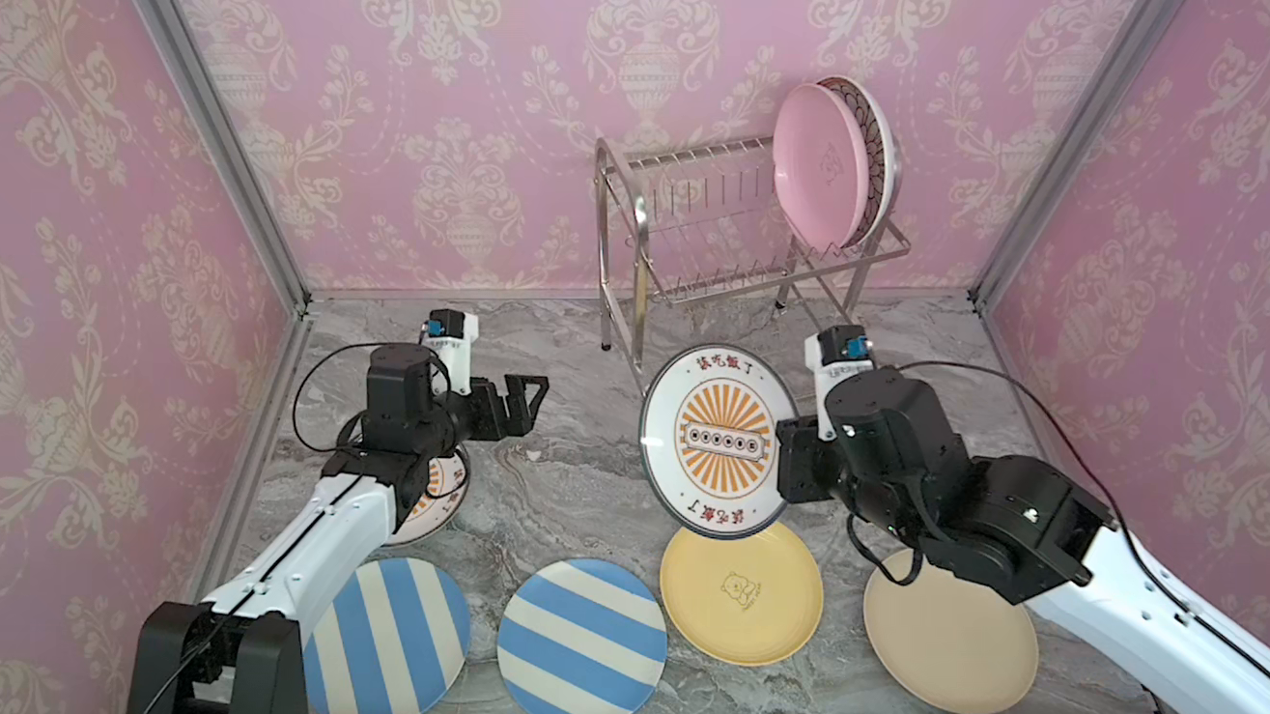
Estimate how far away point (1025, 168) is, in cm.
107.6
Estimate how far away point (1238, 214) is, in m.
0.787
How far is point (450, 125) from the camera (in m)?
1.023
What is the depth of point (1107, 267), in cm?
98.3
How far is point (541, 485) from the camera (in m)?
1.003
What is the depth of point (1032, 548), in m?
0.427
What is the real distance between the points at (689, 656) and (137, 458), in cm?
70.4
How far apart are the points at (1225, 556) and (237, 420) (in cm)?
129.8
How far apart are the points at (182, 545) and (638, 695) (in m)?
0.629
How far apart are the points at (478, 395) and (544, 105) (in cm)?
45.8
